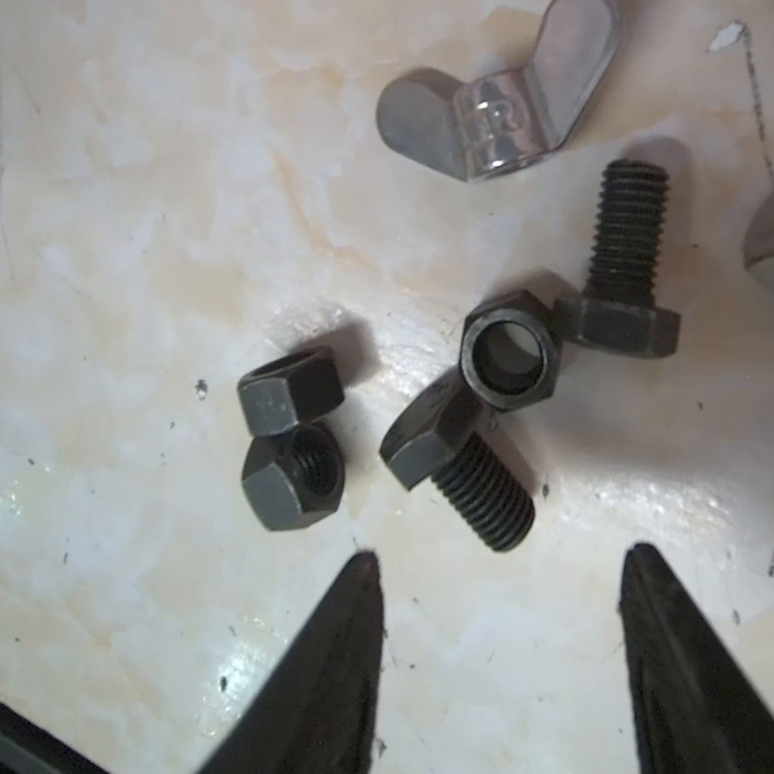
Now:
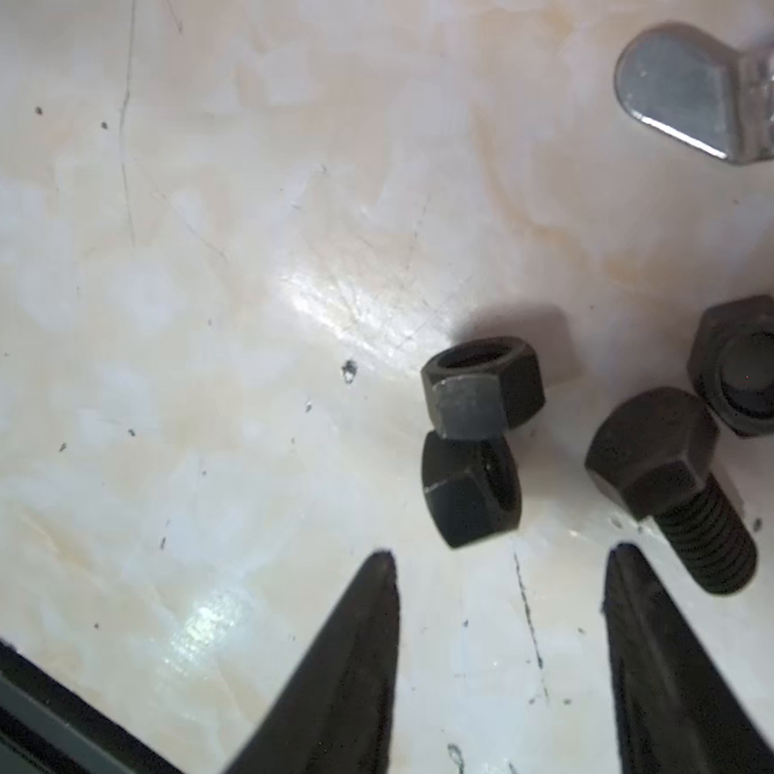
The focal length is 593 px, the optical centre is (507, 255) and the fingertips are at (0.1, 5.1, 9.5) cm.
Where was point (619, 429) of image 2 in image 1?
[406, 415]
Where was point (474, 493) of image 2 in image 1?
[281, 482]
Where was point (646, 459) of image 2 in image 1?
[409, 438]
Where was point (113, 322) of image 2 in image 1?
[6, 365]
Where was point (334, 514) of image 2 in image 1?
[202, 515]
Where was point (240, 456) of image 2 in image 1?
[120, 473]
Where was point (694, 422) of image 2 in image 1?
[447, 403]
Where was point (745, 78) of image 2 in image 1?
[459, 111]
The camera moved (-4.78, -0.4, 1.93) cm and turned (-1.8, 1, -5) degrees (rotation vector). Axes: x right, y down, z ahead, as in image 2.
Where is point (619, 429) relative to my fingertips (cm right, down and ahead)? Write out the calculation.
In image 1: (406, 415)
Lens distortion: small
Without the rotation = (406, 415) rotated by (1.8, -1, 5) degrees = (383, 386)
Disparity in x = 383 - 619 = -236 px
Pixels from centre = 383 - 507 = -124 px
Depth = (focal length · move right - pixels from centre · move ahead) / disparity = (593 · (-4.78) - (-124) · 1.93) / (-236) = (-2834.54 - (-239.32)) / (-236) = -2595.22 / (-236) = 11.0 cm
Right of the camera ≈ 2.1 cm
Down from the camera ≈ 3.0 cm
Offset = (right, down, depth) - fingertips = (2.1, 3.0, 11.0) - (0.1, 5.1, 9.5) = (2.0, -2.1, 1.5) cm
Would the fingertips close on that exact spot? no
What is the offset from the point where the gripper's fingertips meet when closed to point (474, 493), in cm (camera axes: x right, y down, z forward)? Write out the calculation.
In image 1: (281, 482)
Lens distortion: small
Without the rotation = (281, 482) rotated by (1.8, -1, 5) degrees = (254, 442)
Disparity in x = 254 - 474 = -220 px
Pixels from centre = 254 - 507 = -253 px
Depth = (focal length · move right - pixels from centre · move ahead) / disparity = (593 · (-4.78) - (-253) · 1.93) / (-220) = (-2834.54 - (-488.29)) / (-220) = -2346.25 / (-220) = 10.7 cm
Right of the camera ≈ -0.6 cm
Down from the camera ≈ 4.0 cm
Offset = (right, down, depth) - fingertips = (-0.6, 4.0, 10.7) - (0.1, 5.1, 9.5) = (-0.7, -1.1, 1.2) cm
Would the fingertips close on that exact spot? maybe
